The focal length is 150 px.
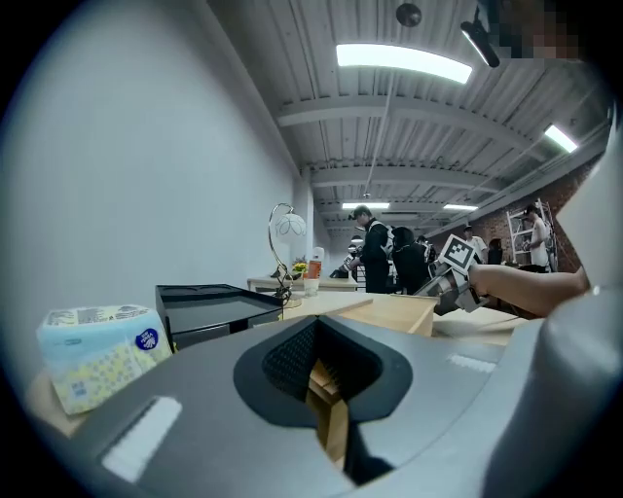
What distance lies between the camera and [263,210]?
1.672 meters

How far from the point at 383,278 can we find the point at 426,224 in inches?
208.01

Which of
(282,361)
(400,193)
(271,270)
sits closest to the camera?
(282,361)

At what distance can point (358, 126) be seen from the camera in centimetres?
193.2

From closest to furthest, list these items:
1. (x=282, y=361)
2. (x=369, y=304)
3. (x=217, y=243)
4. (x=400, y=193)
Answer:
1. (x=282, y=361)
2. (x=369, y=304)
3. (x=217, y=243)
4. (x=400, y=193)

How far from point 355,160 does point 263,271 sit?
2840mm

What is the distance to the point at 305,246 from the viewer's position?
2.539 m

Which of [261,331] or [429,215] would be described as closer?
[261,331]

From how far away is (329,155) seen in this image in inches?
106.08

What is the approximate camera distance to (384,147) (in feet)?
7.552

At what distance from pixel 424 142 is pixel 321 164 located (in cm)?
214.2

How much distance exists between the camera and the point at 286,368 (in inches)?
2.80

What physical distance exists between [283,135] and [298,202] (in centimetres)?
120.7

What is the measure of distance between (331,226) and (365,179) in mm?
2383

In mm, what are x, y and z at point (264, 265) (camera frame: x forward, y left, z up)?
(1692, 574, -204)

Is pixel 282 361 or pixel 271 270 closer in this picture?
pixel 282 361

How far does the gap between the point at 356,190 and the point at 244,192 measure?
3388 millimetres

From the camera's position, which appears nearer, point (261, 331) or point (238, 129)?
point (261, 331)

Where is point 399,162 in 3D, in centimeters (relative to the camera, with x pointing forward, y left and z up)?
(266.6, -189.5, 186.0)

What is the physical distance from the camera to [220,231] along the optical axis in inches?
40.90

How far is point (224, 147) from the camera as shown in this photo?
976mm

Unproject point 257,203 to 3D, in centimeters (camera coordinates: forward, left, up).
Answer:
(154.4, 61.4, 49.5)

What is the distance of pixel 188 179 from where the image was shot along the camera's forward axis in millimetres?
726
